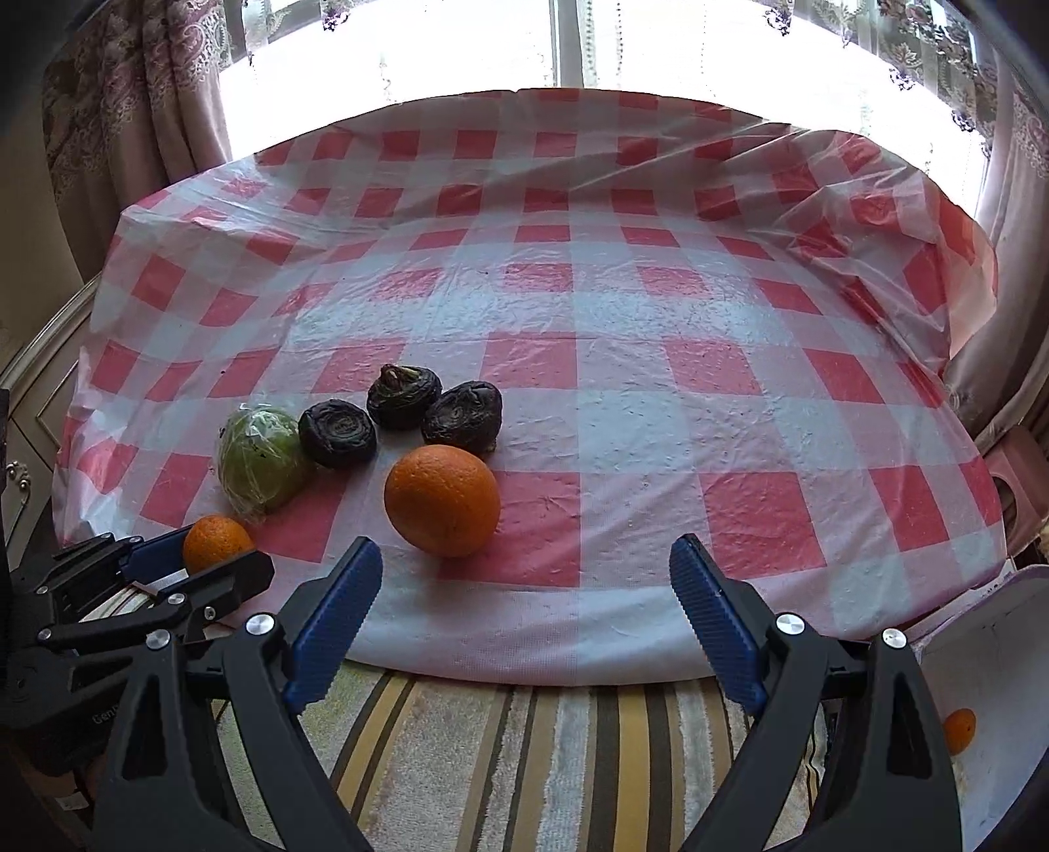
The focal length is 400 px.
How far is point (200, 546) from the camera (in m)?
0.126
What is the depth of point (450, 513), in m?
0.135
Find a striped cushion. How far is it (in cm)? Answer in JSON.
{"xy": [431, 764], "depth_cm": 9.3}
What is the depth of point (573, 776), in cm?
9.3
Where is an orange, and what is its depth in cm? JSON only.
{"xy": [442, 495], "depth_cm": 13.5}
